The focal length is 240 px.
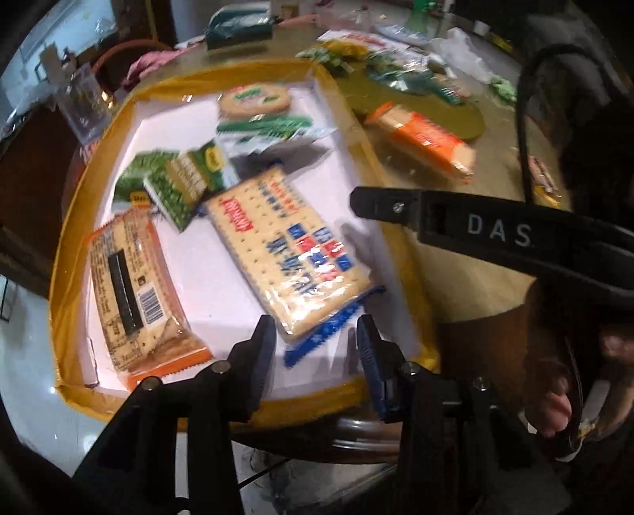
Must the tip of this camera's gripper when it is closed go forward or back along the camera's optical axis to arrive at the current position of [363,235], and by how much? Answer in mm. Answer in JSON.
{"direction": "forward", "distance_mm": 28}

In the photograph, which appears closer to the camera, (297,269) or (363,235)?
(297,269)

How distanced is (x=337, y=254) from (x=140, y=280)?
0.117m

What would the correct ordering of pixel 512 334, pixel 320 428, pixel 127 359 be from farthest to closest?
pixel 512 334 > pixel 320 428 > pixel 127 359

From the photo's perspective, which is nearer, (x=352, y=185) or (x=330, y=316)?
(x=330, y=316)

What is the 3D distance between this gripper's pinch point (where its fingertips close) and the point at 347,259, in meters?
0.040

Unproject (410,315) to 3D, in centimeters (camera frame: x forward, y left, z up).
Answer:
(11.7, -5.0, -2.8)

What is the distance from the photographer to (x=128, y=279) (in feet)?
0.375

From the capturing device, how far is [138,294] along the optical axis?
0.112m

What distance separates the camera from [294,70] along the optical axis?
0.212 metres

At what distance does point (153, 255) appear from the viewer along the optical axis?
0.125m

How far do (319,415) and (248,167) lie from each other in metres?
0.155

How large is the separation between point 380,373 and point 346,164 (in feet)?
0.496

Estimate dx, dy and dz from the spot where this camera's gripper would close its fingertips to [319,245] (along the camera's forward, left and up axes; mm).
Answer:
(5, -3, 43)

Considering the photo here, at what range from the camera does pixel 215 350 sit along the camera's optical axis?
0.123 meters

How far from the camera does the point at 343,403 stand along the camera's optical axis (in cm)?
9.6

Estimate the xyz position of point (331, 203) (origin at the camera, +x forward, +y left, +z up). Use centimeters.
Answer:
(16.8, -1.2, 4.1)

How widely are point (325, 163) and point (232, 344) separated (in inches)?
5.73

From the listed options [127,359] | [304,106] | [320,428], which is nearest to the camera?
[127,359]

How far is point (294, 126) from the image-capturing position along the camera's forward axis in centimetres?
17.5

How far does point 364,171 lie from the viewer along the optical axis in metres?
0.152

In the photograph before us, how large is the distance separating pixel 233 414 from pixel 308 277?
79mm

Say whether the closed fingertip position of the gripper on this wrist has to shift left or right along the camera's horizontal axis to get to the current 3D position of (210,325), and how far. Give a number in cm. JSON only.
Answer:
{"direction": "left", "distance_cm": 6.0}

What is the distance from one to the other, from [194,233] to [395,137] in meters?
0.193

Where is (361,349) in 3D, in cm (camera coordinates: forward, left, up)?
(10.4, -2.1, -4.0)

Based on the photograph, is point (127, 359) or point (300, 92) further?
point (300, 92)

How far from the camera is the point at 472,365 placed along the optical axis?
0.159 m
